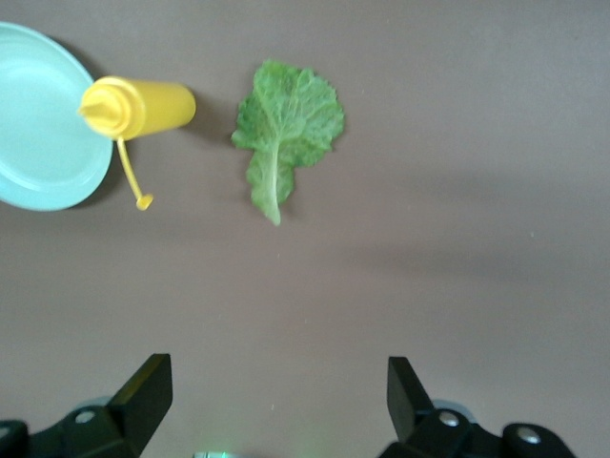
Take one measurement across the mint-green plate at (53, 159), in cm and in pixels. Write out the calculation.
True size ≈ 18.5 cm
Edges: (56, 43), (56, 209)
Size in the image = 209 − 43 = 166 px
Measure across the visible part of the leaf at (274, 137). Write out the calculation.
True size ≈ 13.7 cm
Edges: (247, 177), (317, 76)
Size in the image = √((317 − 247)² + (177 − 76)²) = 123 px
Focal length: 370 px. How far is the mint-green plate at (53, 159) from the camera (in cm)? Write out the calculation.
Distance = focal length × true size / size in the image = 370 × 18.5 / 166 = 41.2 cm
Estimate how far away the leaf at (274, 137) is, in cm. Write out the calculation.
Distance = focal length × true size / size in the image = 370 × 13.7 / 123 = 41.2 cm
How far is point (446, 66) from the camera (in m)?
0.397
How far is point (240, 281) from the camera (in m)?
0.500
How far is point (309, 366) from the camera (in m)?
0.550
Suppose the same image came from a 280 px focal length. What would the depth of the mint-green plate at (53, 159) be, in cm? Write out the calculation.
Distance = focal length × true size / size in the image = 280 × 18.5 / 166 = 31.2 cm
